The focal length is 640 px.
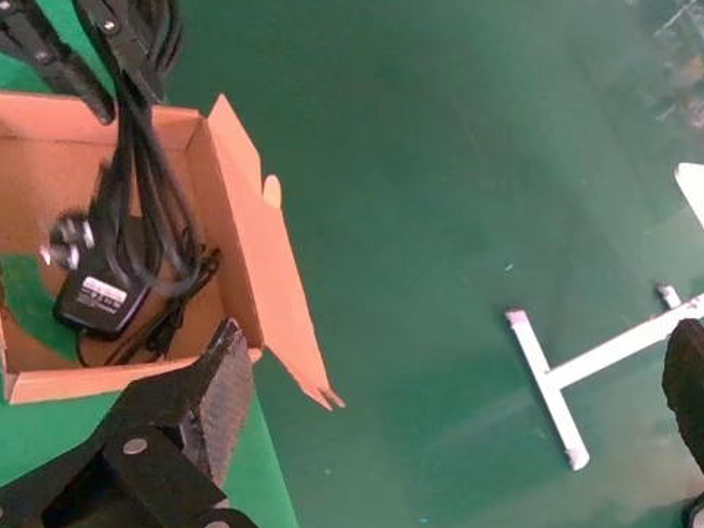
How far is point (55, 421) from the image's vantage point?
1.575ft

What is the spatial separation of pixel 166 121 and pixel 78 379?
258mm

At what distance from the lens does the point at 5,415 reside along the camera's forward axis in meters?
0.468

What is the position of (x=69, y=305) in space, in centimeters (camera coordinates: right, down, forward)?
(-20.7, 3.2, 49.3)

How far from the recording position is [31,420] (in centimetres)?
47.4

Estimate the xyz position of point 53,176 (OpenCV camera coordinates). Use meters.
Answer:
(-0.252, -0.073, 0.573)

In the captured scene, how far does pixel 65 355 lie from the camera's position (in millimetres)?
506

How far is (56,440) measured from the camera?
1.558 feet

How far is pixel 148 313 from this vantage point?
21.79 inches

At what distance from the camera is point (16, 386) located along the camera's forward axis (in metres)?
0.439

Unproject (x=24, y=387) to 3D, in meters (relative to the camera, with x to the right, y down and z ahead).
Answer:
(-0.218, 0.084, 0.445)

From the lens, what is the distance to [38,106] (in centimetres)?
54.7

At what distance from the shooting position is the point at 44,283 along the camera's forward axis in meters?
0.525

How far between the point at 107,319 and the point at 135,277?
4.0 centimetres
